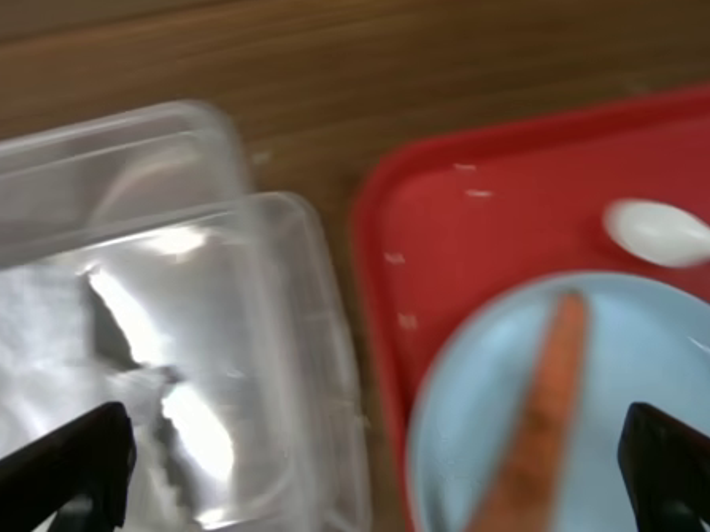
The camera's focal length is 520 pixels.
To put the white spoon @ [659, 232] dead centre, is aiming the camera a bit more to the left the correct fix?
(a) no
(b) yes
Answer: a
A person stands in front of the camera, facing it. Which of their hands, right or left, is nearer to the white spoon @ [659, 232]?
(a) left
(b) right
Answer: a
